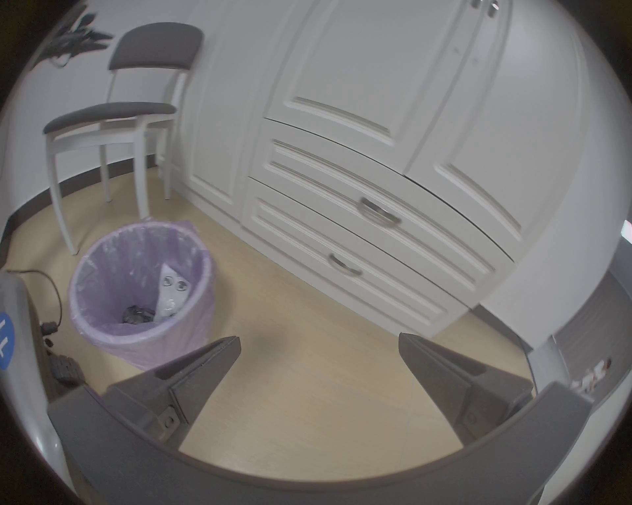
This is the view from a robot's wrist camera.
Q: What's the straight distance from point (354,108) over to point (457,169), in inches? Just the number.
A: 10.3
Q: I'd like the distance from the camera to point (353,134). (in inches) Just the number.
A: 13.1
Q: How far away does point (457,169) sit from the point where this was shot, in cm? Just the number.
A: 27.6
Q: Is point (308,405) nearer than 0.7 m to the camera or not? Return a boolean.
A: true
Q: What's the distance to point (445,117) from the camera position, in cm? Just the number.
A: 23.9
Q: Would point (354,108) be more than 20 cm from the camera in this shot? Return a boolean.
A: true
